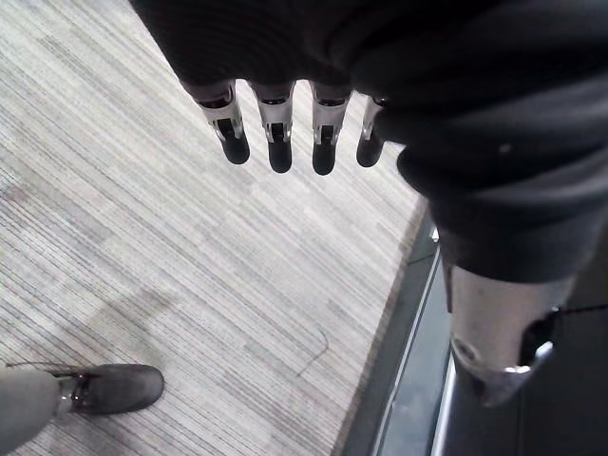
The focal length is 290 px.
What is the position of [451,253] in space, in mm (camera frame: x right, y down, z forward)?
(35, 4, 73)

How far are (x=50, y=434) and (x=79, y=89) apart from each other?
608 millimetres

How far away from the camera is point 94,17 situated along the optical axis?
2.158 feet

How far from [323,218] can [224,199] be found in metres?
0.241

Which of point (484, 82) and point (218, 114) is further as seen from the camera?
point (218, 114)

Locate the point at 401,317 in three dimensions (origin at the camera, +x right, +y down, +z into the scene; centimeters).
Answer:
(19.4, 18.1, 64.0)

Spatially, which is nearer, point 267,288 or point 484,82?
point 484,82

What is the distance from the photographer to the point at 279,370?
0.548 m

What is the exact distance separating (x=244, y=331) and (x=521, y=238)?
1.794ft

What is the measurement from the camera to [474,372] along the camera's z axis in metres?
0.088

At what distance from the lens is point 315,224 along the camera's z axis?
707 millimetres

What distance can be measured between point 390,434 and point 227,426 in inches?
10.49

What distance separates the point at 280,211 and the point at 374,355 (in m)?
0.388

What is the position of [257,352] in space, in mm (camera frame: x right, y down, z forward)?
(-104, 220, 543)

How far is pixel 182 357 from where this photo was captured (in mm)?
490

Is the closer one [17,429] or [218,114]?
[218,114]

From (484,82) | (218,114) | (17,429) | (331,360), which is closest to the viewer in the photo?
(484,82)

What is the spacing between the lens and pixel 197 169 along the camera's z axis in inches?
24.65

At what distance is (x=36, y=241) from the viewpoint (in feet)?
1.504

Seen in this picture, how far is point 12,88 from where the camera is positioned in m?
0.527

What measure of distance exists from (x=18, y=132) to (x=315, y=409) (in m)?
0.734

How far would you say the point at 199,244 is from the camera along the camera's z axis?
57.0cm

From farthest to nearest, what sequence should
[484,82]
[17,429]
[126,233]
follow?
[126,233] > [17,429] > [484,82]
